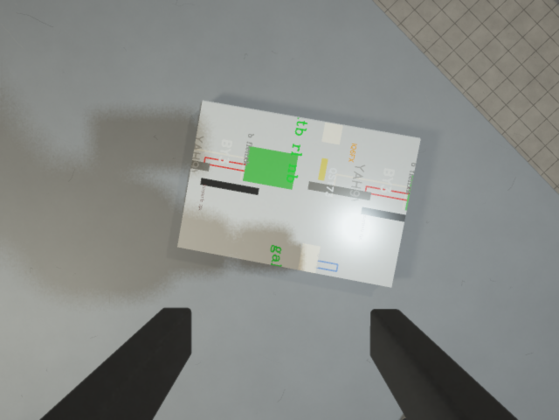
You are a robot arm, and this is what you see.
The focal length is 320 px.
Under 10 cm from the camera, point <196, 174>? Answer: no
Where along the depth axis is point <327, 191>, counting from the camera? Answer: ~27.6 cm
From the viewpoint of this shot, is the book seen at <298, 192> under 10 cm away? Answer: no
Find the distance between point <535, 362> and the camera. Answer: ~28.8 cm
I need to know if point <110, 70> is closer than 21 cm to the camera. Answer: no
Straight-line distance, point <110, 70> to the book seen at <298, 192>? Answer: ~20.9 cm
camera to point <542, 259> distance pls Answer: ~28.5 cm
Quick one: depth of point <170, 96>? Answer: ~29.3 cm
